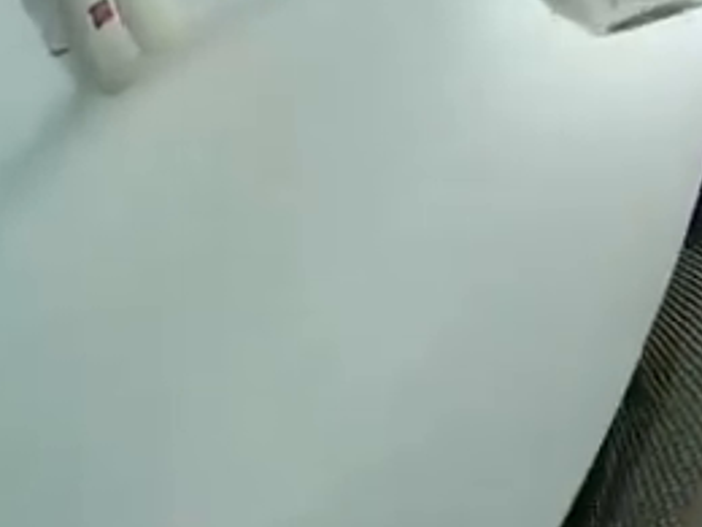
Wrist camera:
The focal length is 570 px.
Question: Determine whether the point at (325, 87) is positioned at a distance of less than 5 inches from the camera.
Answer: No

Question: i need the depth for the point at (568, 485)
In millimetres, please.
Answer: Maybe 142 millimetres.

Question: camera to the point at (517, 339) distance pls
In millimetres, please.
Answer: About 175 millimetres.

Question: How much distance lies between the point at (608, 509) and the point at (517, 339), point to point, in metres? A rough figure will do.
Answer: Around 0.06 metres, point to point.

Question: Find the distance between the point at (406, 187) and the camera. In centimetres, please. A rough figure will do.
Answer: About 23 centimetres from the camera.

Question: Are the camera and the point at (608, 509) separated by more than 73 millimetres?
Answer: Yes

